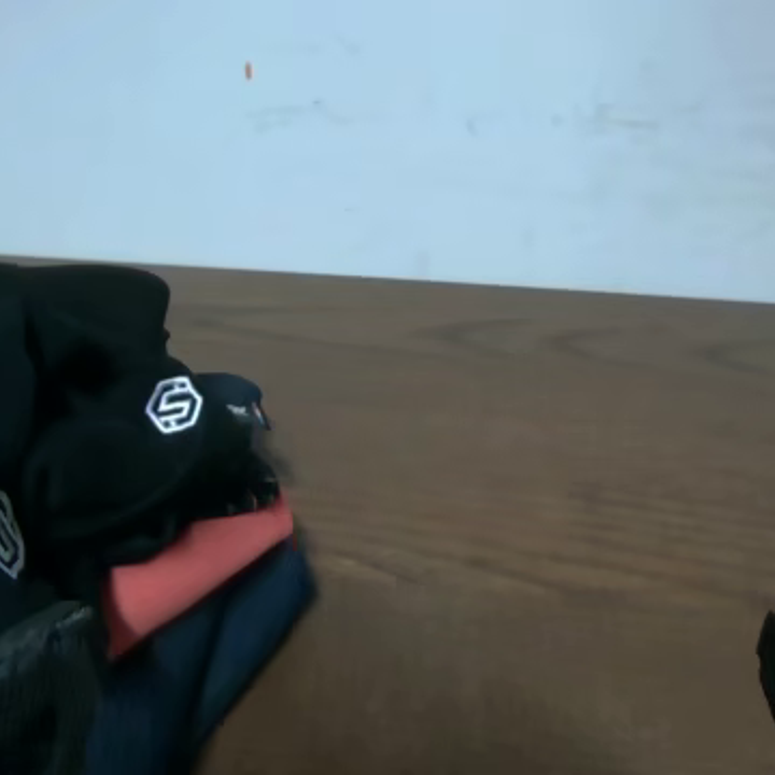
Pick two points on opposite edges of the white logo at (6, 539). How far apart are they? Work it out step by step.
Real size ≈ 1.9 cm
Edges: (6, 494), (6, 571)
Apparent size = 571 − 494 = 77 px
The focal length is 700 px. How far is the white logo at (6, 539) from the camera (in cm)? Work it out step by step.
Depth = focal length × real size ÷ apparent size = 700 × 1.9 ÷ 77 = 17.3 cm
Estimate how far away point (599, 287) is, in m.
0.609
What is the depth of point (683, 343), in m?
0.532
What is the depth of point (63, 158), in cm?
58.5
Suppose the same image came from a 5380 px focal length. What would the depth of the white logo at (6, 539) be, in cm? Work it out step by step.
Depth = focal length × real size ÷ apparent size = 5380 × 1.9 ÷ 77 = 132.8 cm
